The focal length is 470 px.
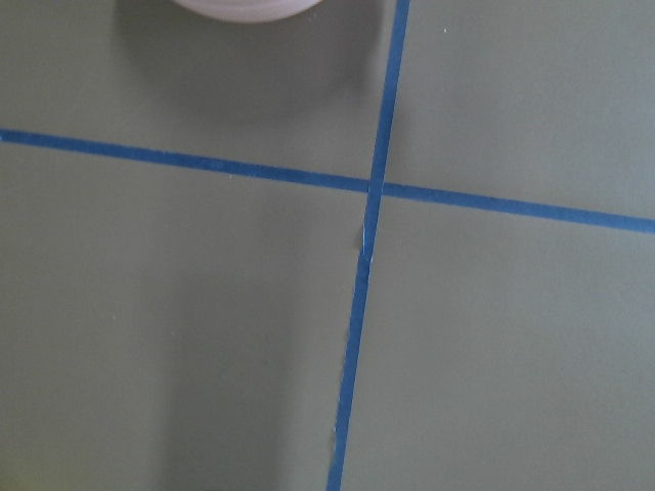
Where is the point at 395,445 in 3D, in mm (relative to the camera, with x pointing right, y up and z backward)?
(48, -145, -341)

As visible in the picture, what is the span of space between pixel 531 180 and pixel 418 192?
84mm

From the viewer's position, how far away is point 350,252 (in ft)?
1.146

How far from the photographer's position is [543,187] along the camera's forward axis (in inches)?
13.75

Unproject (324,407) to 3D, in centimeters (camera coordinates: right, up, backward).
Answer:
(-0.3, -11.9, -34.3)

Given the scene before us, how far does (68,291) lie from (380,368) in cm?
23.8

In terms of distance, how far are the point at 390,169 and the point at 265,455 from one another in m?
0.228

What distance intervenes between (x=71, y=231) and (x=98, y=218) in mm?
23

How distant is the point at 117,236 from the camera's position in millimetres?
353

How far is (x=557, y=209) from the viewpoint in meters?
0.348

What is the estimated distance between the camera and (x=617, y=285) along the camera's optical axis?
1.130 ft

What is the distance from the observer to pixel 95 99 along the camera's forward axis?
1.180ft

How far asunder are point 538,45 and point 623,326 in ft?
0.713

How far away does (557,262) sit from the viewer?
34.6 cm

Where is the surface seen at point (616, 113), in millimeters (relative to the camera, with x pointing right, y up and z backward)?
(214, 98, -351)

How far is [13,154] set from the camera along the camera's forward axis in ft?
1.175

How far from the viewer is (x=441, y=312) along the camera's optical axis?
1.133 feet
